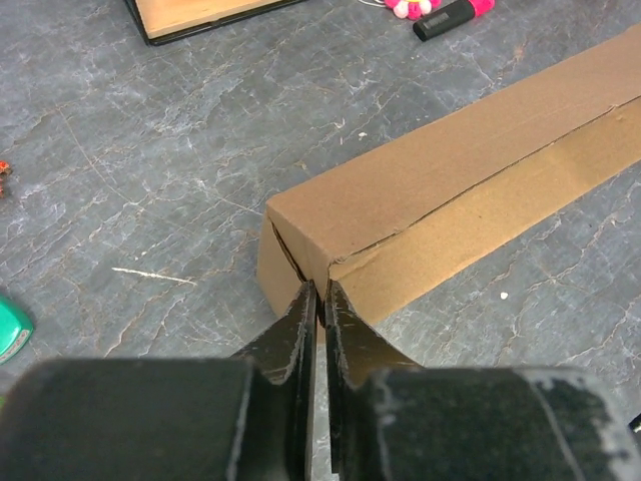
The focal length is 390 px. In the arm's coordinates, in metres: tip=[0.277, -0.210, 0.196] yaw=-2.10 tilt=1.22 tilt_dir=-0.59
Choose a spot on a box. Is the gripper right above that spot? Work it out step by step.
Box: at (391, 222)
Spot straight below the gripper: (291, 337)
Offset right in the image ≈ 0.028 m
Offset up in the image ≈ 0.028 m
Image right, in the arm's axes = (cos(yaw), sin(yaw)) = (cos(-2.10), sin(-2.10)) = (-0.505, -0.863)
Image up, in the arm's axes = (-sin(yaw), cos(yaw)) = (0.863, -0.505)
Move = offset right × image right + offset up × image up = 0.028 × (-0.505, -0.863) + 0.028 × (0.863, -0.505) = (0.010, -0.038) m
Target = tip + move = (0.277, -0.210) + (0.010, -0.038) = (0.287, -0.248) m
Distance to move = √(0.010² + (-0.038)²) = 0.039 m
Lined up (within 0.02 m)? 0.039 ≥ 0.02, so no
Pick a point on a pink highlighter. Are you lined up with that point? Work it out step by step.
Pink highlighter: at (444, 25)
Spot straight below the gripper: (291, 337)
Offset right in the image ≈ 0.159 m
Offset up in the image ≈ 0.334 m
Image right, in the arm's axes = (cos(yaw), sin(yaw)) = (cos(-2.10), sin(-2.10)) = (-0.505, -0.863)
Image up, in the arm's axes = (-sin(yaw), cos(yaw)) = (0.863, -0.505)
Move = offset right × image right + offset up × image up = 0.159 × (-0.505, -0.863) + 0.334 × (0.863, -0.505) = (0.208, -0.306) m
Target = tip + move = (0.277, -0.210) + (0.208, -0.306) = (0.485, -0.516) m
Distance to move = √(0.208² + (-0.306)²) = 0.370 m
Lined up (within 0.02 m)? 0.370 ≥ 0.02, so no
